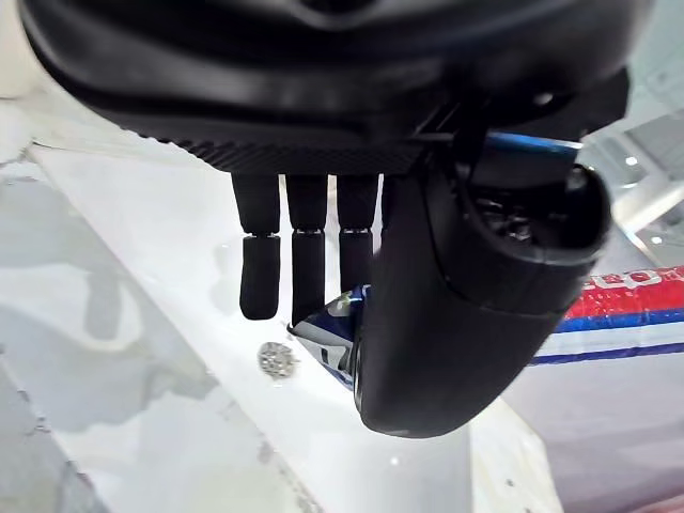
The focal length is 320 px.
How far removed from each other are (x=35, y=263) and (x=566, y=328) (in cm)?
27.8

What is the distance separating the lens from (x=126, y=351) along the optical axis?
19.0cm

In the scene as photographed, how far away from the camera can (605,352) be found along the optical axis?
109 mm

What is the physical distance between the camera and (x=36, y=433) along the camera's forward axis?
0.145 m

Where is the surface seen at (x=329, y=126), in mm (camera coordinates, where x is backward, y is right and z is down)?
(-54, -5, -24)

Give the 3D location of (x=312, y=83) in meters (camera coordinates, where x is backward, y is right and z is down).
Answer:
(-0.047, -0.006, -0.027)

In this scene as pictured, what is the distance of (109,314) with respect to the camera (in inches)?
7.86

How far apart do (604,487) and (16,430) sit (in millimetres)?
798

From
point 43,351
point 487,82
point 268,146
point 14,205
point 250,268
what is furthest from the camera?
point 14,205

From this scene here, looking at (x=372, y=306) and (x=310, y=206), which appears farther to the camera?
(x=310, y=206)

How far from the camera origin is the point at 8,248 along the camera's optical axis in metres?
0.187

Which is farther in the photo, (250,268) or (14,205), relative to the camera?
(14,205)

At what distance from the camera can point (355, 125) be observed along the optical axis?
53 mm

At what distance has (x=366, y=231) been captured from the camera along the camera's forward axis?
0.139 metres

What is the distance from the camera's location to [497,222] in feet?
0.173

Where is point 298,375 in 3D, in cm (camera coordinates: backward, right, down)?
(-41.9, -7.5, 13.9)

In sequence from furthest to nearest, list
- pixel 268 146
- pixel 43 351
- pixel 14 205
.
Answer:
pixel 14 205 > pixel 43 351 > pixel 268 146

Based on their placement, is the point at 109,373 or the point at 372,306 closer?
the point at 372,306

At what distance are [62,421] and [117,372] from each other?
0.032 m

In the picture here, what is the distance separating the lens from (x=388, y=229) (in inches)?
2.59

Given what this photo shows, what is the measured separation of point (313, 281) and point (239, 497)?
0.447ft

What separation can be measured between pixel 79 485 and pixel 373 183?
0.605 ft

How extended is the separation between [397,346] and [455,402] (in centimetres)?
1.9
